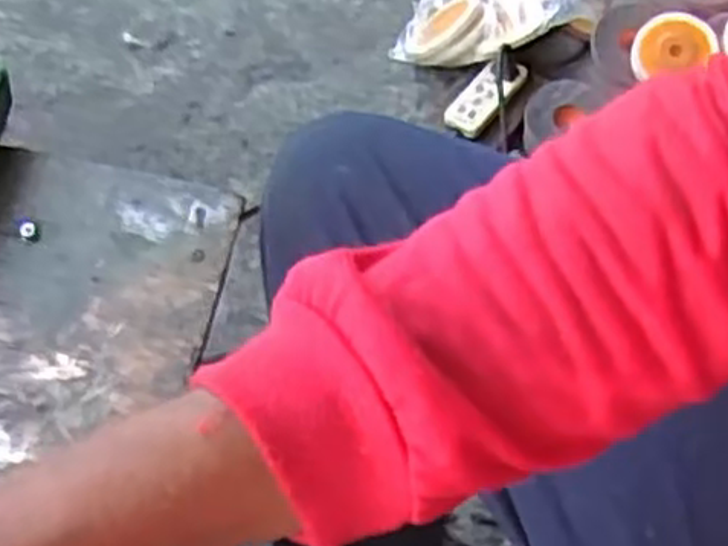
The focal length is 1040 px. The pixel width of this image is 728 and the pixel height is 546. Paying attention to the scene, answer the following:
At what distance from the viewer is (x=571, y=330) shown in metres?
0.287

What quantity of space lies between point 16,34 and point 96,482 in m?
1.093

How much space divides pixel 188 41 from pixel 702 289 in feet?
3.374

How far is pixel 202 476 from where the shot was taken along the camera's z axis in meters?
0.258

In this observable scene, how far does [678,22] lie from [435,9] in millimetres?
271

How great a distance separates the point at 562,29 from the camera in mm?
1170

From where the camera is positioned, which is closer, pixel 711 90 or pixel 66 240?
pixel 711 90

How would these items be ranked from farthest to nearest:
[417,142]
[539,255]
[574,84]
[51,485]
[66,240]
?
[574,84] → [66,240] → [417,142] → [539,255] → [51,485]

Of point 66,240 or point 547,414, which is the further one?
point 66,240

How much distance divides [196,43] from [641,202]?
1.015 m

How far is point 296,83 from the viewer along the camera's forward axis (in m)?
1.219

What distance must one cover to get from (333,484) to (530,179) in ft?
0.345

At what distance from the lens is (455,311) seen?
280 mm

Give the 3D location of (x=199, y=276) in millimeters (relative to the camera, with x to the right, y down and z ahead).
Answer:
(-94, 3, 608)

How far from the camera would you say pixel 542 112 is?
1122 mm

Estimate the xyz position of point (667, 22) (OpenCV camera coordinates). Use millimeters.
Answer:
(338, -278, 1154)

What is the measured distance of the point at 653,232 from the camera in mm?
288

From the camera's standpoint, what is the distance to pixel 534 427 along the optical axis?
299 mm

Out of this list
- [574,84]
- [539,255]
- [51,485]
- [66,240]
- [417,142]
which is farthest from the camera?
[574,84]

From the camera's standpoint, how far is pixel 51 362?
58.3cm

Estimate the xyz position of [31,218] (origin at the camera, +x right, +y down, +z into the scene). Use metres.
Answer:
(-0.191, -0.030, 0.623)

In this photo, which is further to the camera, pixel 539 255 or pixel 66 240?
pixel 66 240

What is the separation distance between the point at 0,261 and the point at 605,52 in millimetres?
778
